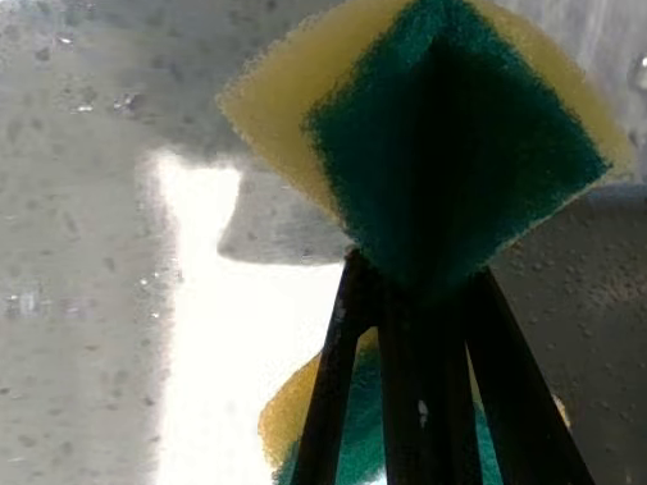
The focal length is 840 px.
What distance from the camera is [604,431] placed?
1.007 feet

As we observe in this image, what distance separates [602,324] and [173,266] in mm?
232

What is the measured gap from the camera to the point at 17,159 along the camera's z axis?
0.586ft

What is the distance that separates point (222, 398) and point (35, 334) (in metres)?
0.050

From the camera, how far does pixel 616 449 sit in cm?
29.9

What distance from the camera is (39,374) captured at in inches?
8.10

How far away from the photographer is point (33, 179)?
0.181 metres

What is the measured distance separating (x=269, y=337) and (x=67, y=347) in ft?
0.162

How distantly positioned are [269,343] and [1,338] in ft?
0.211

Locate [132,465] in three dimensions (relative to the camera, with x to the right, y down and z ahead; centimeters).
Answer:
(-5.2, 6.1, 22.5)

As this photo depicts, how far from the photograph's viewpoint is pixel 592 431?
30.6cm

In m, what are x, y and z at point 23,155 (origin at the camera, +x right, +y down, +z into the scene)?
(-0.063, -0.018, 0.179)

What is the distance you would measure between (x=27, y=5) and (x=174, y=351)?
8.7 cm

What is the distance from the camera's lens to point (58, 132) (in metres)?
0.177

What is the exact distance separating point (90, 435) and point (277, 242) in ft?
0.245

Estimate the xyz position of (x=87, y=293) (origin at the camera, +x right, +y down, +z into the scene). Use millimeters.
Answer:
(-55, 12, 197)

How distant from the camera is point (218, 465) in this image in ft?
0.752

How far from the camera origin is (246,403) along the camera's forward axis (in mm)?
220
